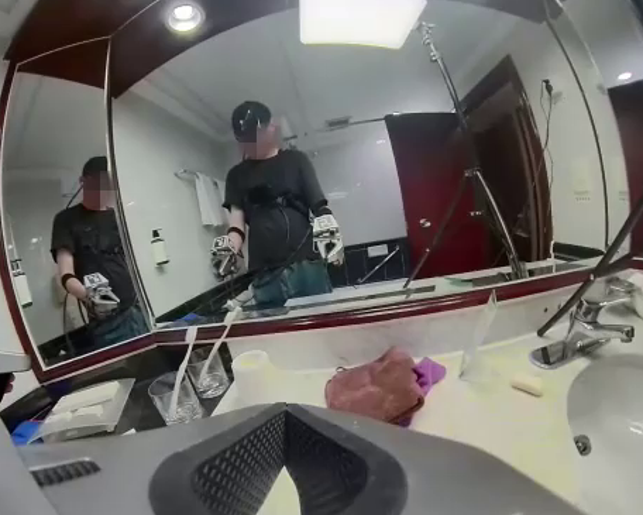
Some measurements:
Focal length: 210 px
Compute the depth of the spot at (477,250) in camera coordinates. I need it in centimetres. Number only.
Answer: 160.9
How far does the spot at (425,136) lie from the point of view of this shot, in centimetres? Number only.
Answer: 154.8
From the viewpoint of this shot, is the spot at (302,284) under 80cm away?
Answer: nope
